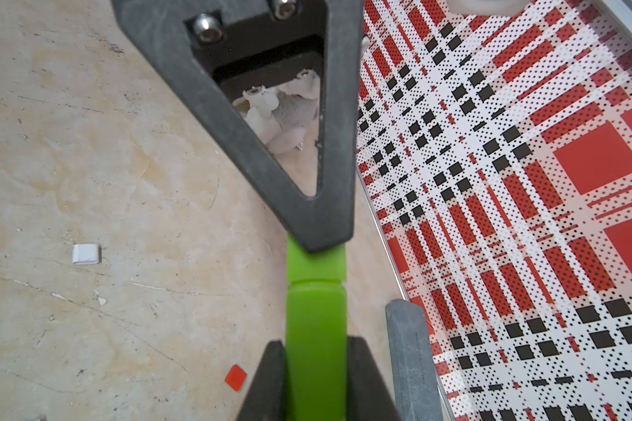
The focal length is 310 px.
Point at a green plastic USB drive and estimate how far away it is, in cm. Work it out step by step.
Location: (316, 313)
Edges: (286, 340), (347, 340)
Size in pixels = 347 - 286 = 61 px
True size: about 1.7 cm
Depth = focal length * true size / size in pixels = 310 * 1.7 / 61 = 8.6 cm
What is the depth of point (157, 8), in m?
0.076
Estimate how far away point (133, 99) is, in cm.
40.3
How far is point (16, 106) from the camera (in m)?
0.313
